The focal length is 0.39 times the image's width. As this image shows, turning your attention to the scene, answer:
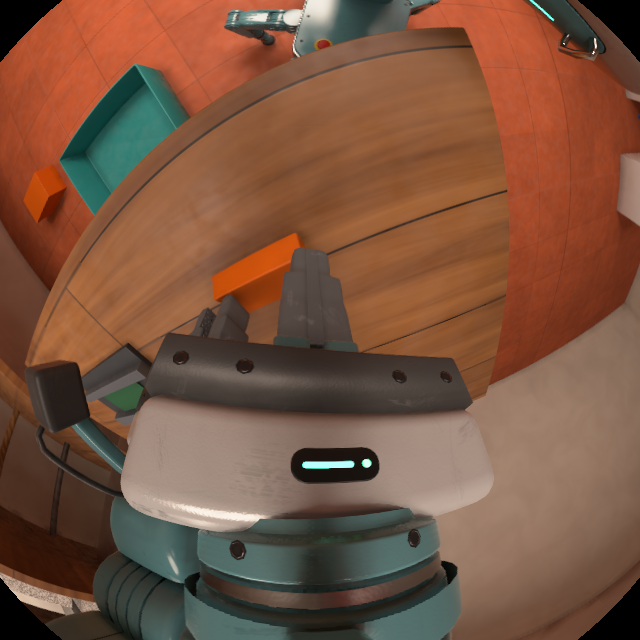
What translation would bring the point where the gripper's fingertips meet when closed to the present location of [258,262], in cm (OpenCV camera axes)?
(-4.3, -1.6, 4.6)

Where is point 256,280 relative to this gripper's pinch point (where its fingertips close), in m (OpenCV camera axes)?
(-0.044, -0.001, 0.046)

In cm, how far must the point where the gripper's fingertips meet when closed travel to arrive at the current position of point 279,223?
6.6

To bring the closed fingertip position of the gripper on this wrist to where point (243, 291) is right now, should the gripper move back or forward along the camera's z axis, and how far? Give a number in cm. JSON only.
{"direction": "forward", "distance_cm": 5.6}

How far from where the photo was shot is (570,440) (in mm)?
1241

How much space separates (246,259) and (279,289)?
0.135 ft

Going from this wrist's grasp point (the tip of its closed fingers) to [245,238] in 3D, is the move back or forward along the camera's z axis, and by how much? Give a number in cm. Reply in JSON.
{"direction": "forward", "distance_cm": 4.5}

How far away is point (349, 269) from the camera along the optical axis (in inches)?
8.77

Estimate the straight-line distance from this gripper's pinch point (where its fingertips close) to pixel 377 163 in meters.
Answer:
0.102

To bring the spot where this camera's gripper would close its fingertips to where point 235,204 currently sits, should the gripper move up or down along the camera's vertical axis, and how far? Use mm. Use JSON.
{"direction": "up", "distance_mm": 60}

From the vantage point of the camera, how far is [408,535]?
0.102 feet

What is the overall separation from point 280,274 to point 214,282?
0.211 ft

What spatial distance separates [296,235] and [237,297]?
0.076 meters

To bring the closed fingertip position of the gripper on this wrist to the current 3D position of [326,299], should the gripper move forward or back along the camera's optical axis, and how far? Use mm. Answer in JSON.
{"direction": "back", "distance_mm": 45}

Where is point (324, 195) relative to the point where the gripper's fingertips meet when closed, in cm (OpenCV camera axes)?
(1.1, -6.5, 2.6)

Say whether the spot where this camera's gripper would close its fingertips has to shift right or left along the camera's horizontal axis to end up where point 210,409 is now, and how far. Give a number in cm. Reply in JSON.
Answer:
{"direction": "left", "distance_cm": 1.7}

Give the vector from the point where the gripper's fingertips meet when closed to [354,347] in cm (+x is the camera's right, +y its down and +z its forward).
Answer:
(2.0, 4.1, -6.5)

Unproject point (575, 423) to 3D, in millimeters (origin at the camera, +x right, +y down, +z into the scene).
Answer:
(2445, 990, 1298)

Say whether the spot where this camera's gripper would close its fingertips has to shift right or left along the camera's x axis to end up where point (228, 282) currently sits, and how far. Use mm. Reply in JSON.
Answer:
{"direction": "left", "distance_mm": 71}

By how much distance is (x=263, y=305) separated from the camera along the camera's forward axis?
0.244m
